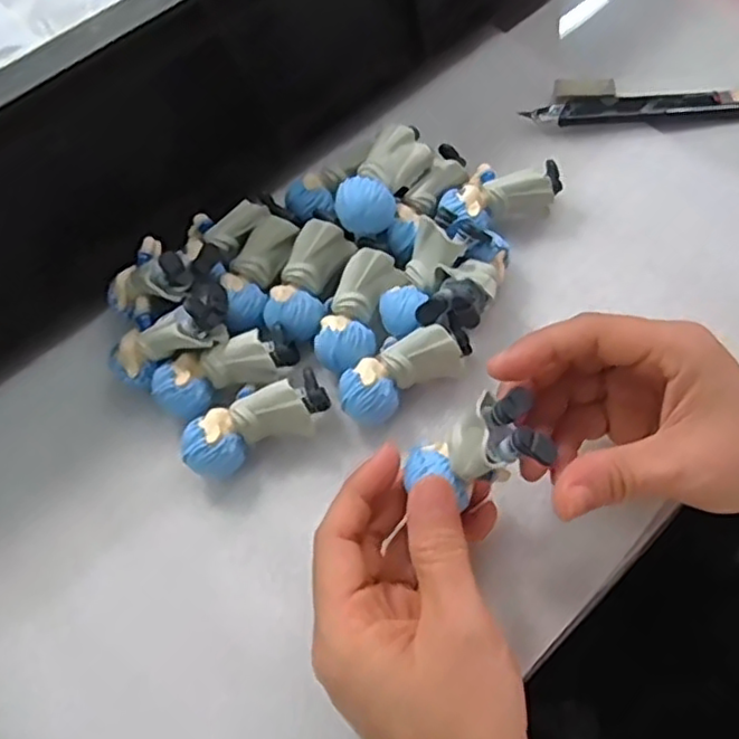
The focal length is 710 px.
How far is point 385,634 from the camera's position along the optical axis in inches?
9.73

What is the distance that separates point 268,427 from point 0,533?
12.6 centimetres

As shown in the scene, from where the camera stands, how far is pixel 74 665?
324mm

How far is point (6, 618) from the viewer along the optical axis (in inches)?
13.23

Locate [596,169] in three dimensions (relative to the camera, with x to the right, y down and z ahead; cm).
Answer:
(12.1, -10.7, 35.9)

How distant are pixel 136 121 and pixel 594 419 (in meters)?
0.28

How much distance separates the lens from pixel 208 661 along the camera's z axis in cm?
31.2

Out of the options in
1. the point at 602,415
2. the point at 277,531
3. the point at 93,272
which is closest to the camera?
the point at 602,415

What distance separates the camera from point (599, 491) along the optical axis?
0.24 metres

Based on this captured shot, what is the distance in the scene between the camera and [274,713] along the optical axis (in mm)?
298

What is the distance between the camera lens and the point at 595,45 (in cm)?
41.6

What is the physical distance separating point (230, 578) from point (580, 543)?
147 millimetres

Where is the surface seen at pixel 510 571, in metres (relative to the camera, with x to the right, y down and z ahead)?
(0.059, 0.082, 0.295)

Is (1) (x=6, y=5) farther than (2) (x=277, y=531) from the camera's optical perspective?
Yes

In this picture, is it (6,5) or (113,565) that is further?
(6,5)

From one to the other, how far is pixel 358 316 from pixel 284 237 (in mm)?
56

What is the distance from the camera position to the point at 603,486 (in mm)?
241

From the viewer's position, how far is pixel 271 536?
327mm

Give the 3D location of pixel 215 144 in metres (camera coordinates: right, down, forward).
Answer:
(-0.084, -0.127, 0.409)

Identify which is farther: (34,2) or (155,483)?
(34,2)

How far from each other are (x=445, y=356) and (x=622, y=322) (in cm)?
8.6

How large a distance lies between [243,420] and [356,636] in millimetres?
111

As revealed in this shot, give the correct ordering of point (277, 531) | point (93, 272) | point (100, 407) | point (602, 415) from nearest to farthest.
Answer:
1. point (602, 415)
2. point (277, 531)
3. point (100, 407)
4. point (93, 272)
